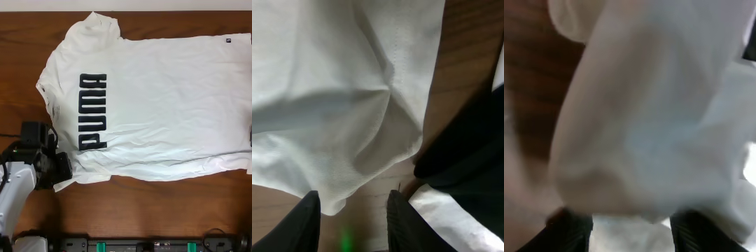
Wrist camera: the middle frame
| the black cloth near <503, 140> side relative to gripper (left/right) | right |
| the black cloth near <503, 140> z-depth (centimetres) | 13.7 |
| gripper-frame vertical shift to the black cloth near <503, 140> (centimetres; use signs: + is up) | 0.6 |
